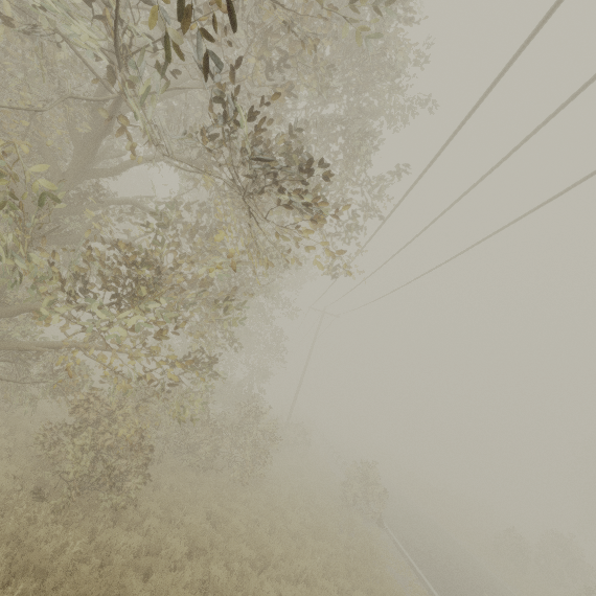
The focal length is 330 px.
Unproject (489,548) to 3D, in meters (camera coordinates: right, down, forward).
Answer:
(14.41, 18.78, 25.18)

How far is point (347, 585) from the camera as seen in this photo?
414 inches

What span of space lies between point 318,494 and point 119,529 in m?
12.6

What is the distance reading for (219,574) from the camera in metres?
8.17

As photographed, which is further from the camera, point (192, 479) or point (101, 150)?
point (192, 479)

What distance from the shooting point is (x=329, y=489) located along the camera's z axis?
2033 centimetres

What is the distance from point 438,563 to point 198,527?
1401 cm

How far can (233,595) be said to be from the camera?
26.3 ft

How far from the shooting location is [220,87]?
3.33 m

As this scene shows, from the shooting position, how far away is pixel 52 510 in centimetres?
776

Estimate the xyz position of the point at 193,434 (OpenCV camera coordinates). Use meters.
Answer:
(-4.46, 5.86, 14.50)

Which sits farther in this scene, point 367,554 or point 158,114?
point 367,554

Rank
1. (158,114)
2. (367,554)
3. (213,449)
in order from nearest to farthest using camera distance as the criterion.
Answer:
(158,114) < (367,554) < (213,449)

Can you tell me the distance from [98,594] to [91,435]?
10.0 feet

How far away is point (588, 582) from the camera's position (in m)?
24.2

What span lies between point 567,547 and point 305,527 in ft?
81.7

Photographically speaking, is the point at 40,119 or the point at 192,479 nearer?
the point at 40,119

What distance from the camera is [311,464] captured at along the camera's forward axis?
24379 millimetres

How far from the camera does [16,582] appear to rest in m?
5.91

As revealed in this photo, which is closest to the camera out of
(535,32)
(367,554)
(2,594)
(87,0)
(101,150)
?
(87,0)

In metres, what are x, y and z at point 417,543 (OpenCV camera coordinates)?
(6.55, 13.38, 18.37)
